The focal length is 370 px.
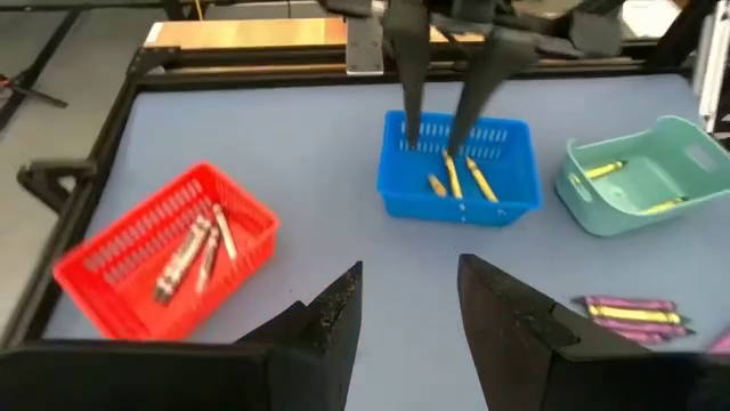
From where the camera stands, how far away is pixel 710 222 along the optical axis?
0.39 metres

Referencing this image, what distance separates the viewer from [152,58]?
504 mm

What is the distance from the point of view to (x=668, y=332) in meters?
0.32

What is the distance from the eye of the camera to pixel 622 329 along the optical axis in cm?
32.1

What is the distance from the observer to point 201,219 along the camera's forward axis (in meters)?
0.37

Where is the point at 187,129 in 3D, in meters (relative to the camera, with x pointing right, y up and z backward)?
(-0.223, 0.098, -0.454)

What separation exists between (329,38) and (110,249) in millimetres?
417

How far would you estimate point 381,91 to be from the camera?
0.49m

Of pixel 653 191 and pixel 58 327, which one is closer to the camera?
pixel 58 327

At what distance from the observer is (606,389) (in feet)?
0.15

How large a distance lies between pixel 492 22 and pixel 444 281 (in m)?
0.22

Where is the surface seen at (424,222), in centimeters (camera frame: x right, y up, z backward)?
(5.9, -1.3, -38.6)

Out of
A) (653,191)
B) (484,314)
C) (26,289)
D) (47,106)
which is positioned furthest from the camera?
(47,106)

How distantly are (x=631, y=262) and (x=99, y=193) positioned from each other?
1.834 ft

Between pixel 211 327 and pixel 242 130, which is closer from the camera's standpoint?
pixel 211 327

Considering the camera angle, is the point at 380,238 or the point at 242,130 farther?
the point at 242,130

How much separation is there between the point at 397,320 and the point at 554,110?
13.78 inches

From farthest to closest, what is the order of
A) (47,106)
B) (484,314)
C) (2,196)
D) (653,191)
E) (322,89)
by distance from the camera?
(47,106), (2,196), (322,89), (653,191), (484,314)

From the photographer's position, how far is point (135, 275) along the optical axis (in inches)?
13.60

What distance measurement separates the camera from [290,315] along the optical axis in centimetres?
6.8

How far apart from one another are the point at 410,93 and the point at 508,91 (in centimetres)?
31.8

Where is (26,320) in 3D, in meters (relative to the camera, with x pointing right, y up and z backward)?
(-0.289, -0.094, -0.310)

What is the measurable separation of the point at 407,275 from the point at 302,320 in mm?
295
